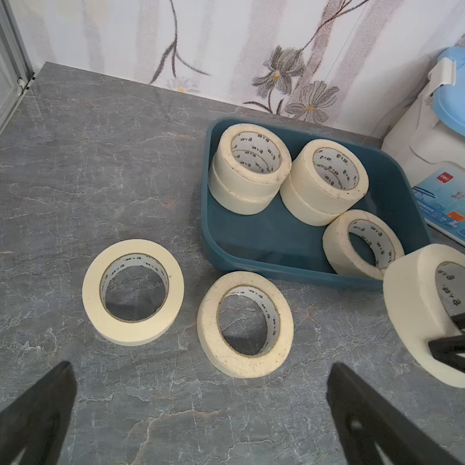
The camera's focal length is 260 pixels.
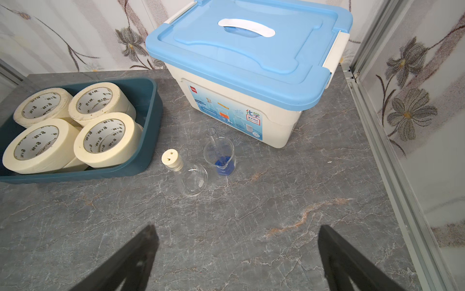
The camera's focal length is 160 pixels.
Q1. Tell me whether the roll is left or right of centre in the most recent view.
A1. left

